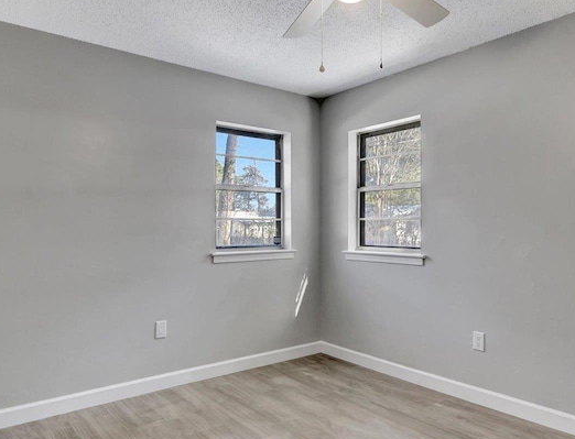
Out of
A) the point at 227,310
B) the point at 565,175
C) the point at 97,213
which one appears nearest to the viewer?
the point at 565,175

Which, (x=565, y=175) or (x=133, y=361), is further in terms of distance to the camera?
(x=133, y=361)

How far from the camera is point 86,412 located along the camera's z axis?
9.29ft

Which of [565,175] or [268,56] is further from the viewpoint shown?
[268,56]

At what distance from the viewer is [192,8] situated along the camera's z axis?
249 centimetres

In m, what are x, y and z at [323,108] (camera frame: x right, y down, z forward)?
(0.34, -1.04, 4.22)

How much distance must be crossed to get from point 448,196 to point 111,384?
264 cm

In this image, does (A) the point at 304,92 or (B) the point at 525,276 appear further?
(A) the point at 304,92

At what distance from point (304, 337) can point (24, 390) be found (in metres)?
2.20

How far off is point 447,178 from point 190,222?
1.91 meters

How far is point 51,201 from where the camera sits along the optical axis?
2.82m

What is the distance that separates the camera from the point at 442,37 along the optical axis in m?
2.83

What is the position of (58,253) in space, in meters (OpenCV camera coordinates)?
(-1.43, 0.22, 2.84)

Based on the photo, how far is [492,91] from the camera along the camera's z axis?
9.40ft

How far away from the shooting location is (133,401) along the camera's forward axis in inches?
118

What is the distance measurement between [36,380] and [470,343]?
9.06 feet

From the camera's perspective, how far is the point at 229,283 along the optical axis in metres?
3.59

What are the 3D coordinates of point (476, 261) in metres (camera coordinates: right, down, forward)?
(1.26, 0.28, 2.93)

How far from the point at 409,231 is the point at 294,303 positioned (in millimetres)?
1216

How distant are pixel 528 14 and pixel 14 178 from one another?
311cm

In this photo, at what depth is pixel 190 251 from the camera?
3380 millimetres

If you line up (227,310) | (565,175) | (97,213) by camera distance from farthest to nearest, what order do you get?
(227,310) > (97,213) > (565,175)

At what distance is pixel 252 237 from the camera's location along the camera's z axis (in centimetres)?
387
